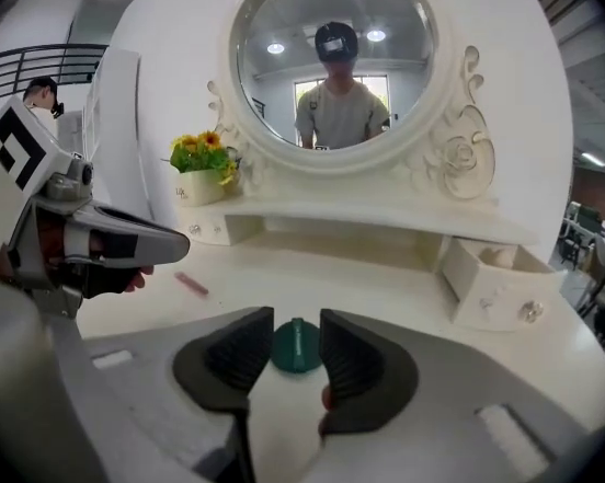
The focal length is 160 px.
Euclidean distance point (367, 238) to point (229, 298) (m): 0.274
point (367, 238) minus point (229, 298) depth (m): 0.129
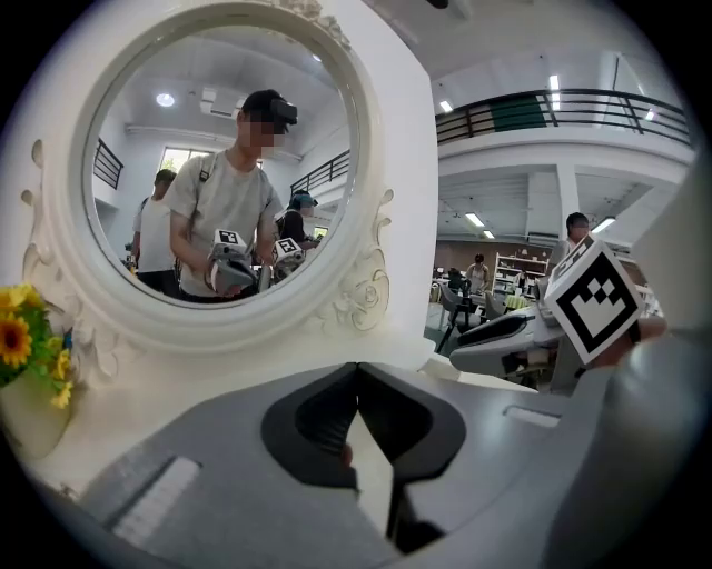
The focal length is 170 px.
Euclidean distance point (409, 216) to point (423, 318) (m): 0.407
point (475, 316) minus point (325, 279) depth (m): 1.468
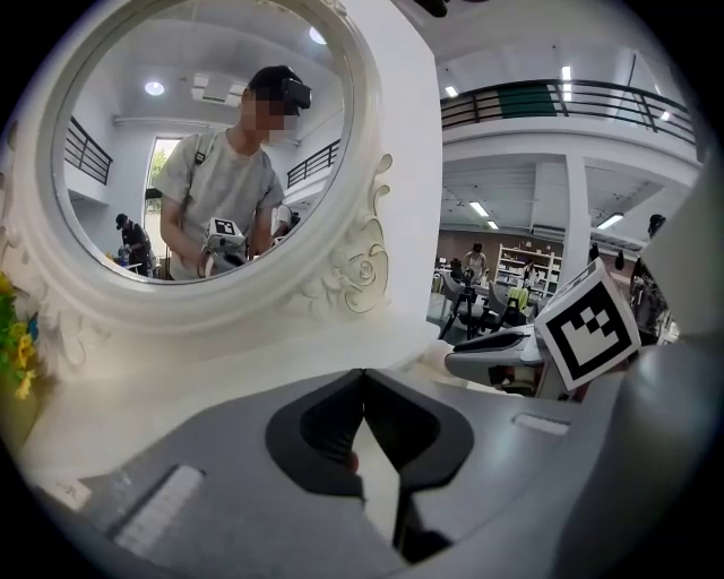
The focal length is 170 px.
Euclidean distance point (284, 337) to point (298, 247) (m): 0.125
point (326, 186) minus point (298, 247) depth (m): 0.035
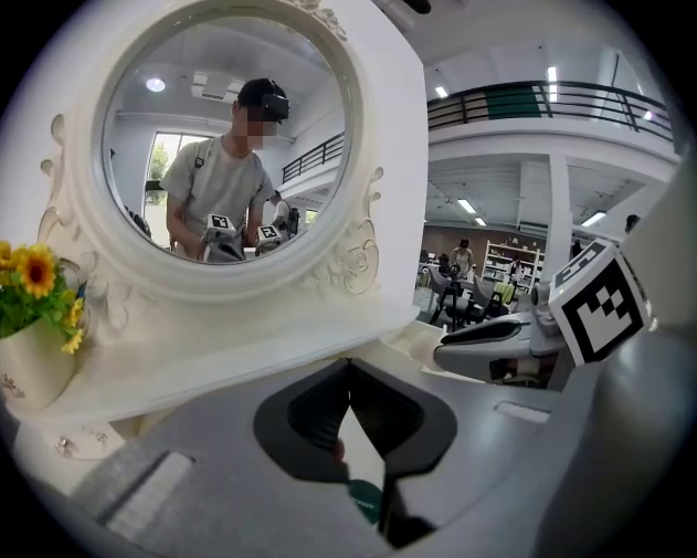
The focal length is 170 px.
Euclidean distance point (377, 191) to point (336, 350) (m): 0.335
point (342, 124) minus point (336, 350) depth (m): 0.070
